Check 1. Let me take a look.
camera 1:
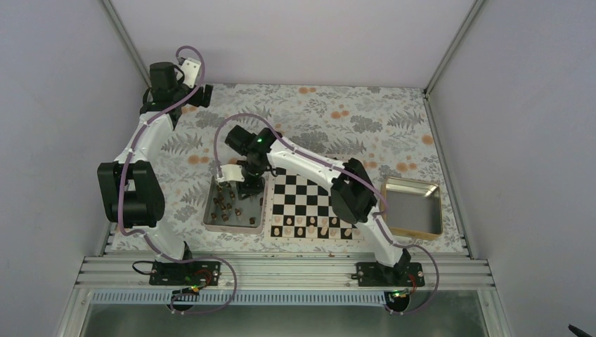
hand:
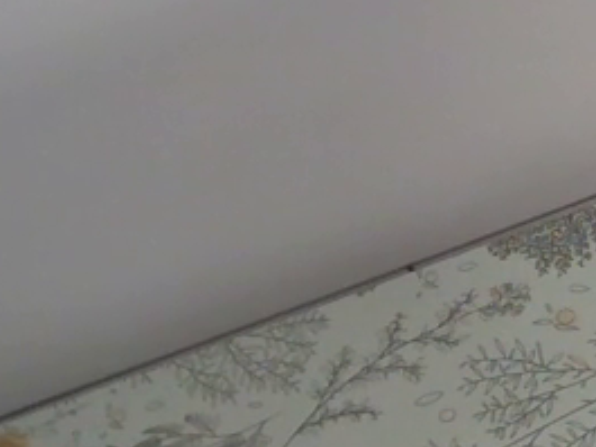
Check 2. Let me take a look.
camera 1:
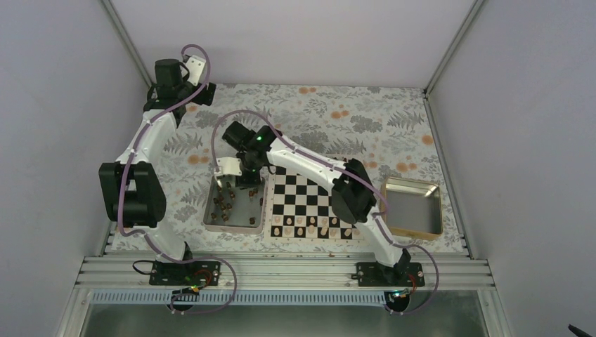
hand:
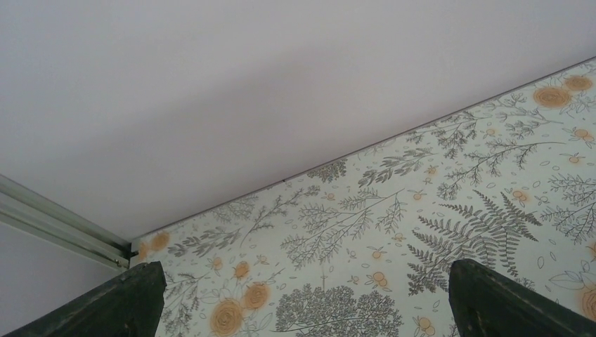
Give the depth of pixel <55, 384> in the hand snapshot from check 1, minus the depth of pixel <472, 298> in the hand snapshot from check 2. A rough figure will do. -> 15 inches
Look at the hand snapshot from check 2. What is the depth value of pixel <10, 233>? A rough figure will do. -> about 13 inches
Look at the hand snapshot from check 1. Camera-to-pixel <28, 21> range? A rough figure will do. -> about 13 inches
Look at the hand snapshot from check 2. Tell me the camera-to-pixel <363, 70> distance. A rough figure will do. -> about 14 inches
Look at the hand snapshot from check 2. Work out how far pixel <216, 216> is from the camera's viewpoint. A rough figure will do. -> about 17 inches
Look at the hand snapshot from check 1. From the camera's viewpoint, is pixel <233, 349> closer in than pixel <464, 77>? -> nope
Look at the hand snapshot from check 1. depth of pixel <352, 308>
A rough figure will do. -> about 17 inches
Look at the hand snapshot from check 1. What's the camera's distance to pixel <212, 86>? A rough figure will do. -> about 14 inches
